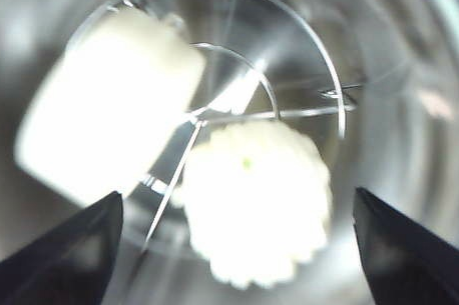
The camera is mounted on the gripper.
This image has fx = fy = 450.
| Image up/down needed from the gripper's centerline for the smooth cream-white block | Up |
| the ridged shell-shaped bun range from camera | 6 in |
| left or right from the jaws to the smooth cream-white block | Left |
